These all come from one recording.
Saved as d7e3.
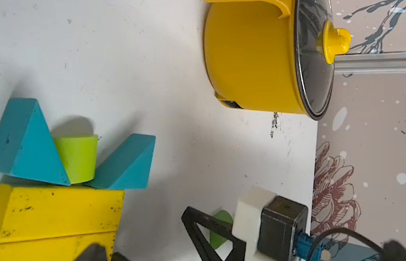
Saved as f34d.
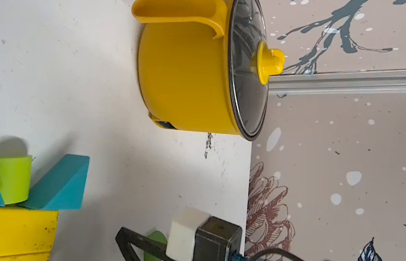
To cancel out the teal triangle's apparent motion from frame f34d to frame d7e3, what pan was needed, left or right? right
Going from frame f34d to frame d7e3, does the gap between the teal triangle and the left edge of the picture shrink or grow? grow
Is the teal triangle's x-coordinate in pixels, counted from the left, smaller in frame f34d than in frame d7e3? yes
